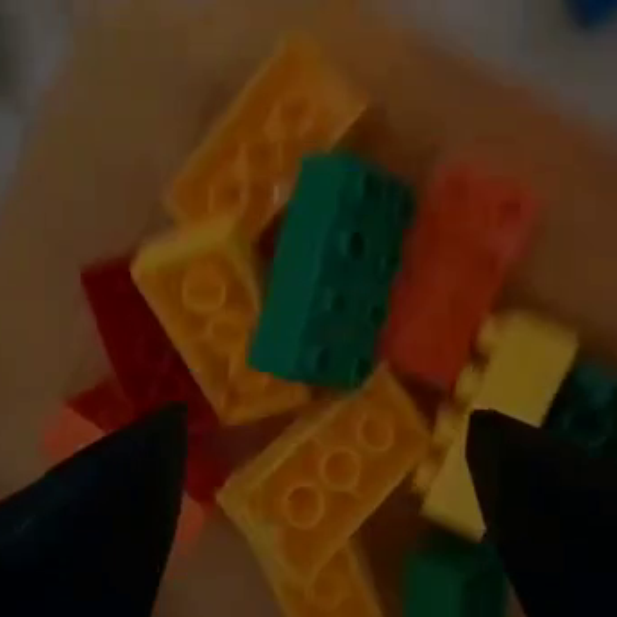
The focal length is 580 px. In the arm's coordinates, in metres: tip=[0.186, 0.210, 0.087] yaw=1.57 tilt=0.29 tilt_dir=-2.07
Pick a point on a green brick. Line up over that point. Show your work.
Green brick: pixel (331, 269)
Spot straight below the gripper: (370, 344)
Offset right in the picture ≈ -0.010 m
Offset up in the picture ≈ 0.023 m
Picture right, in the arm's axes = (cos(yaw), sin(yaw)) = (cos(1.57), sin(1.57)) = (0.001, 1.000)
Picture up, in the arm's axes = (-sin(yaw), cos(yaw)) = (-1.000, 0.001)
Move = offset right · picture right + offset up · picture up = -0.010 · (0.001, 1.000) + 0.023 · (-1.000, 0.001) = (-0.023, -0.010) m
New position = tip + move = (0.186, 0.210) + (-0.023, -0.010) = (0.163, 0.200) m
Distance to move = √((-0.023)² + (-0.010)²) = 0.025 m
Lined up before moving (within 0.02 m)? 0.025 ≥ 0.02, so no
